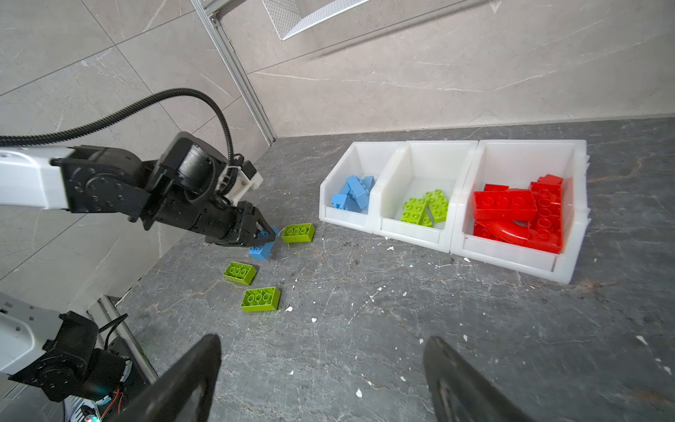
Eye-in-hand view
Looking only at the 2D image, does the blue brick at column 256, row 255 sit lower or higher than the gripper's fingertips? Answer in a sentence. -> In the 2D image, the blue brick at column 256, row 255 appears higher than the gripper's fingertips.
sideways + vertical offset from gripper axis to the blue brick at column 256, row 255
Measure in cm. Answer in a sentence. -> To center the blue brick at column 256, row 255 on the tool axis, the gripper moves 13.2 cm left and 20.2 cm down.
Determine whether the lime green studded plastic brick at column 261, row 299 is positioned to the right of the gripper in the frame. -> no
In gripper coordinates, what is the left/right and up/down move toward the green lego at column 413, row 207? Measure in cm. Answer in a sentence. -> The in-plane displacement from the gripper axis to the green lego at column 413, row 207 amounts to 15.9 cm right and 9.1 cm down.
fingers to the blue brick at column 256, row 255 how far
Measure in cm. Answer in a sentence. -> Distance from the claw tips to the blue brick at column 256, row 255 is estimated at 40.6 cm.
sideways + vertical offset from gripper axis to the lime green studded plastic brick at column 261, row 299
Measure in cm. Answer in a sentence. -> The in-plane displacement from the gripper axis to the lime green studded plastic brick at column 261, row 299 amounts to 10.6 cm left and 22.6 cm down.
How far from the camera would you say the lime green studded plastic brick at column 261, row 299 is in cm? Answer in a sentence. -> The distance between the lens and the lime green studded plastic brick at column 261, row 299 is 40.9 cm.
